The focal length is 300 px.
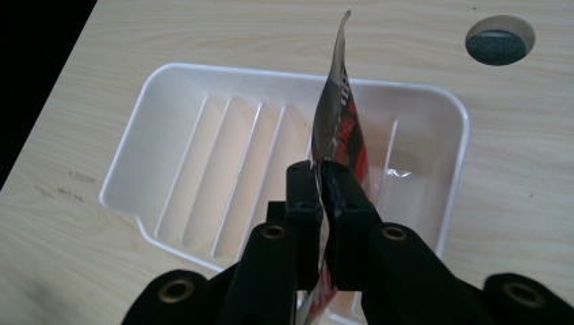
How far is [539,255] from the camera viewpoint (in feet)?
0.66

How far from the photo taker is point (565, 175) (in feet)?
0.68

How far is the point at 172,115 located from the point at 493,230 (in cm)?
27.0

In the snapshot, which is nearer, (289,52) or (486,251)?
(486,251)

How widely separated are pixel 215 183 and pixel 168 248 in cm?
6.5

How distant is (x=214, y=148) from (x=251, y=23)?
0.619 ft

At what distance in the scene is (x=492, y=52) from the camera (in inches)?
10.00

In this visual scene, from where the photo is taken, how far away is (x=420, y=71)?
264mm

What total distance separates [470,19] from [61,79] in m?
0.54

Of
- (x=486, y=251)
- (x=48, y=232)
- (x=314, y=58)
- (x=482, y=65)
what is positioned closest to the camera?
(x=486, y=251)

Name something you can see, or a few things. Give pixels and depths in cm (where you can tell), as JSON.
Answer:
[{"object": "packet", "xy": [339, 127]}, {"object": "white tray", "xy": [168, 115], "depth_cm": 25.4}]

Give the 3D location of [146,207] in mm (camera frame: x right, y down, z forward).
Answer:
(-120, 39, 252)

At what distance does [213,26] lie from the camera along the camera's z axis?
36.7 centimetres

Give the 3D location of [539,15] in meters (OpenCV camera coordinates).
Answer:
(0.211, -0.122, 0.244)

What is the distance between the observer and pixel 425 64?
10.40 inches

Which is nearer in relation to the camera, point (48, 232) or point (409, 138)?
point (409, 138)

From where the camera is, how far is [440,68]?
0.26 meters

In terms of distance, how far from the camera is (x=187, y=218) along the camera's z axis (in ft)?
0.74
